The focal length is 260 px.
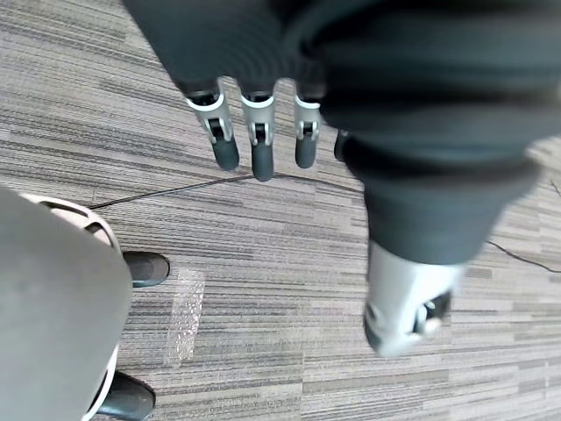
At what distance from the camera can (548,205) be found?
1183mm

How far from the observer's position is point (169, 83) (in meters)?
0.610

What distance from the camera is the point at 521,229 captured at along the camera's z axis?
1070 mm

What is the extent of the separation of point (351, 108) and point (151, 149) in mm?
593

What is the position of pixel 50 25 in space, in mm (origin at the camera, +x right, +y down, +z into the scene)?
(-491, -395, 536)

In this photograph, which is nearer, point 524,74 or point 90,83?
point 524,74

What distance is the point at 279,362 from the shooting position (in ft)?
2.035

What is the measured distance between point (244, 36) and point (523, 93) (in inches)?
3.24

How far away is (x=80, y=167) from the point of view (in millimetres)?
523

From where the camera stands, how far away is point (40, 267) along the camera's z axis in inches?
6.17

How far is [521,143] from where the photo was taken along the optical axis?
0.284 feet

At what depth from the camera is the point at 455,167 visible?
0.093 metres

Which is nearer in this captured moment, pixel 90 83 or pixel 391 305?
pixel 391 305

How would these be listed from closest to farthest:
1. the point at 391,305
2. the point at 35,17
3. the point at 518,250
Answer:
the point at 391,305 → the point at 35,17 → the point at 518,250

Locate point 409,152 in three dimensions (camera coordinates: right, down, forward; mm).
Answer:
(42, -23, 92)

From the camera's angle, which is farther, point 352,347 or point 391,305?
point 352,347

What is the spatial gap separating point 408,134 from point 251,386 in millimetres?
656

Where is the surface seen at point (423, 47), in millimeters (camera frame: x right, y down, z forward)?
(37, -46, 71)

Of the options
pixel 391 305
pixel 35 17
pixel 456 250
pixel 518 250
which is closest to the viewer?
pixel 456 250

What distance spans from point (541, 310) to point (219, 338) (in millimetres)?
1259

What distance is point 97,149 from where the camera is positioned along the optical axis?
53.9 cm

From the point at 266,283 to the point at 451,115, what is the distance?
597 millimetres

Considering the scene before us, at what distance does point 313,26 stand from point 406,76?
0.031m
